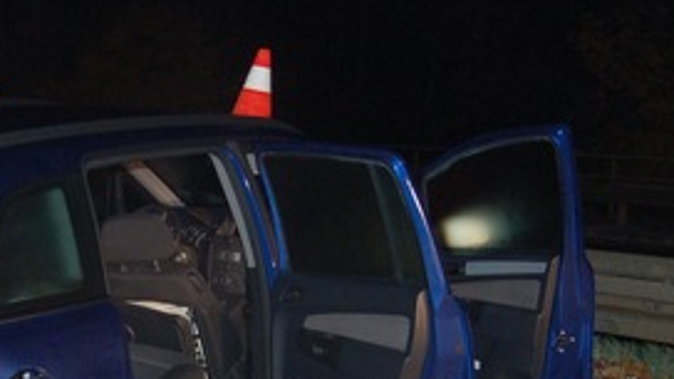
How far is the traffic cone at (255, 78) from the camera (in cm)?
700.0
